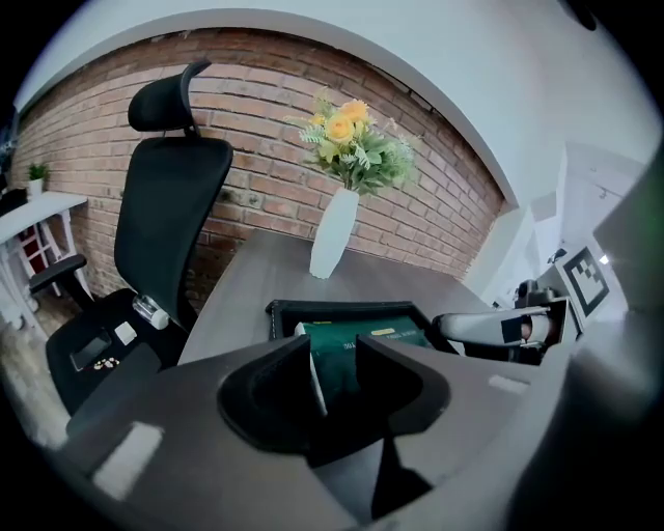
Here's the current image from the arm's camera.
Give a pixel on any container, and its distance along the optical axis in cm. Answer in JSON.
Answer:
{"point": [341, 306], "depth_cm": 17}
Distance of the brick wall at x=259, y=136 from the lens, in cm? Roughly is fine. Answer in JSON.
Answer:
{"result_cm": 38}
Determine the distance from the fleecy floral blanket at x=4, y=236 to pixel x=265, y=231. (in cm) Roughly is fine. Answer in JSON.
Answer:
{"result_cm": null}
